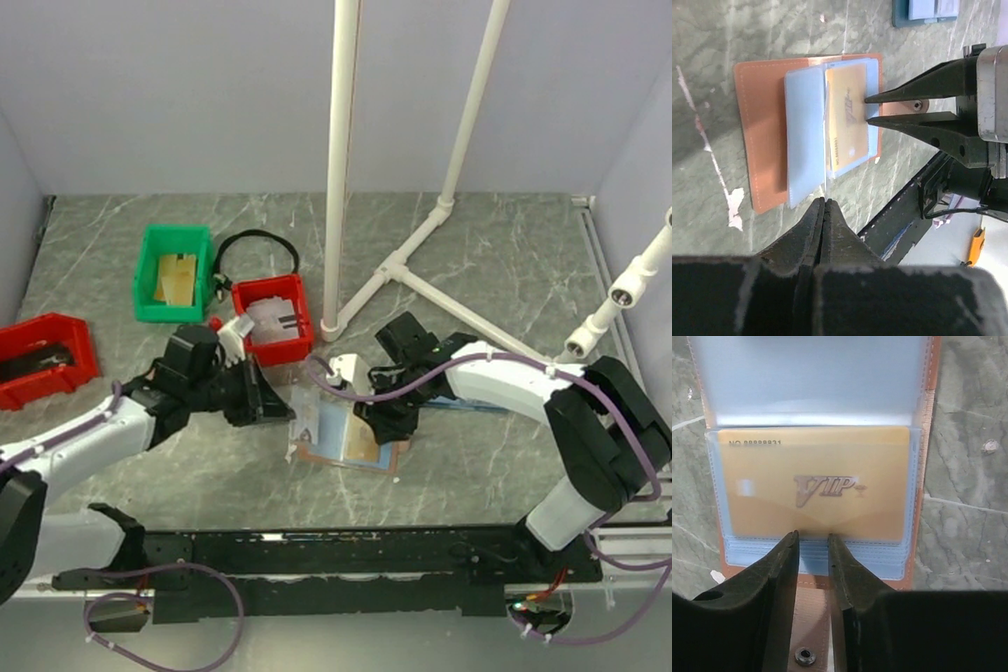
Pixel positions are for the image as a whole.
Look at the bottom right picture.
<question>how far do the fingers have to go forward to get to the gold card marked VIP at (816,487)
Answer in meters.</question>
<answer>Roughly 0.017 m.</answer>
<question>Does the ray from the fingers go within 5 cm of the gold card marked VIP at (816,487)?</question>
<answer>yes</answer>
